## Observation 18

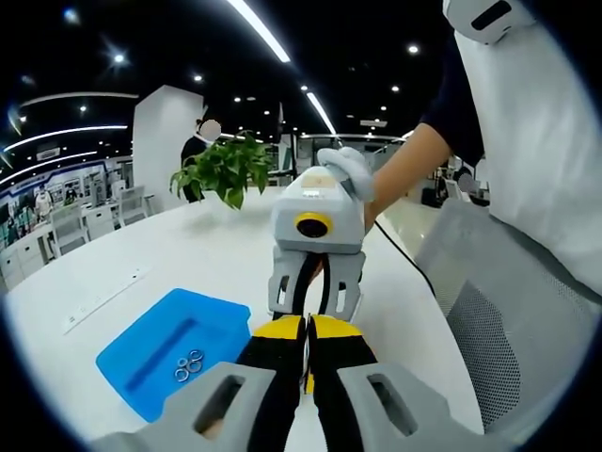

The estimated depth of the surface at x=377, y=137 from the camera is 208 inches.
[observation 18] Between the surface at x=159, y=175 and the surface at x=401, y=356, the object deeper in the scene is the surface at x=159, y=175.
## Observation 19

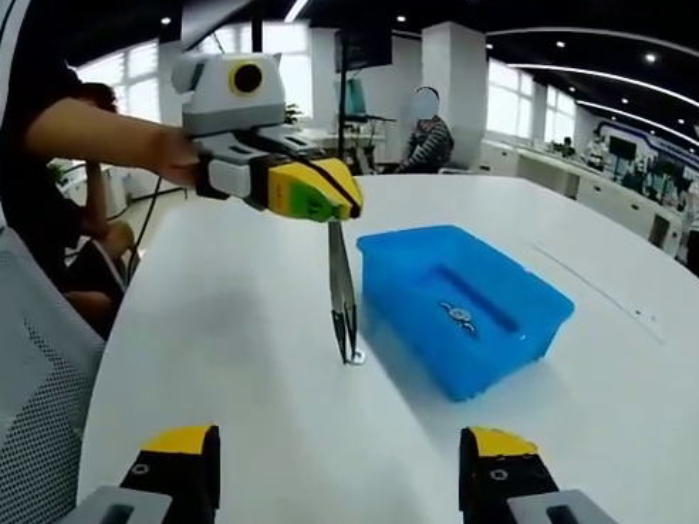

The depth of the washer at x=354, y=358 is 8 inches.
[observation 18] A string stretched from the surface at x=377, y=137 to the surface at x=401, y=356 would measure 245 inches.
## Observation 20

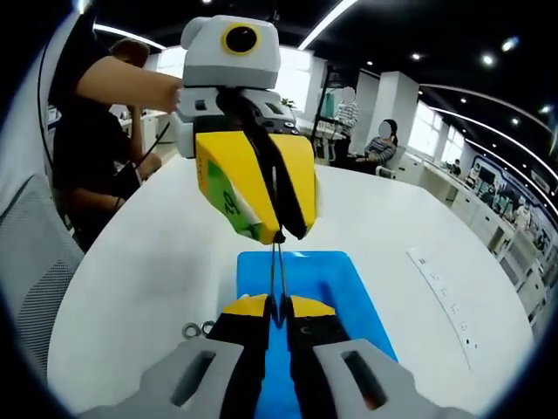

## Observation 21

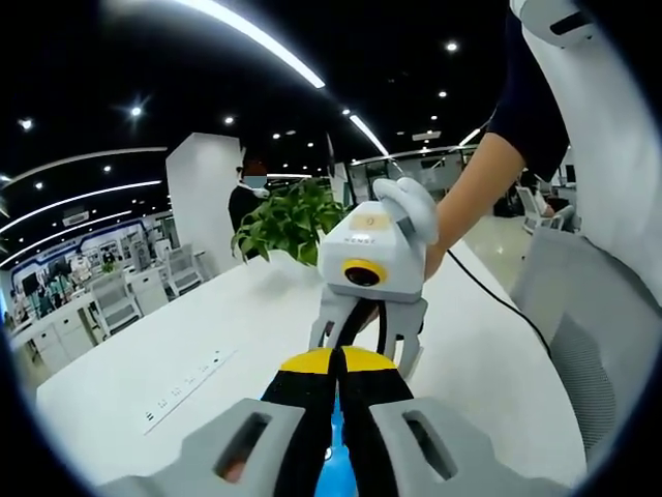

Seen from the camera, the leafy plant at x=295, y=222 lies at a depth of 25 inches.
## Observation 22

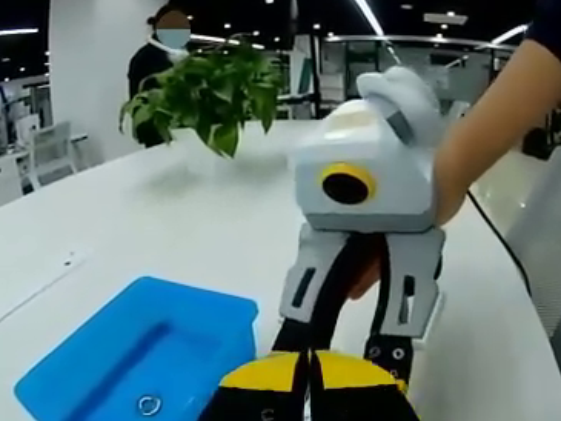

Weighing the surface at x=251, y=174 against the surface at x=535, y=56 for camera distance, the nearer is the surface at x=535, y=56.
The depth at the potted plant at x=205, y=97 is 26 inches.
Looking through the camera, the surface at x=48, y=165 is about 89 inches away.
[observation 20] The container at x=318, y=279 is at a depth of 8 inches.
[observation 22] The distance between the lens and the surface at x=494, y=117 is 8 inches.
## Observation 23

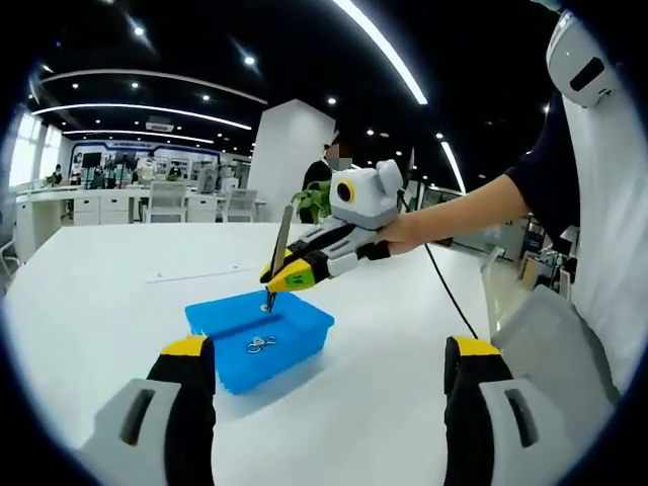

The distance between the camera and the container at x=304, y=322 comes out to 12 inches.
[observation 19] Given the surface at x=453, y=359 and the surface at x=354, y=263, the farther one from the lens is the surface at x=354, y=263.
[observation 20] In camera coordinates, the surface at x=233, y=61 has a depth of 4 inches.
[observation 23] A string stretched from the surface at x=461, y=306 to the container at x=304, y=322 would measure 18 inches.
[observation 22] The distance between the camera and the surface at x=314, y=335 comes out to 7 inches.
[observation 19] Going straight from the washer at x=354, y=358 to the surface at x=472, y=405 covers 4 inches.
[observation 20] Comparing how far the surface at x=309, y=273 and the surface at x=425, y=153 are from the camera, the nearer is the surface at x=309, y=273.
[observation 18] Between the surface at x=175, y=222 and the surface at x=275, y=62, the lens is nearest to the surface at x=175, y=222.
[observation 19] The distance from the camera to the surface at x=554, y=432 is 6 inches.
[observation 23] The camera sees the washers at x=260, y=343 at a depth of 10 inches.
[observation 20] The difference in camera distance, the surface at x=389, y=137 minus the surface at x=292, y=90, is -66 inches.
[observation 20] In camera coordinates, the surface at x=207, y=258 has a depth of 9 inches.
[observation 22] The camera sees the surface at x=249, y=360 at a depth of 9 inches.
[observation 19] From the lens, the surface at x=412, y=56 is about 153 inches away.
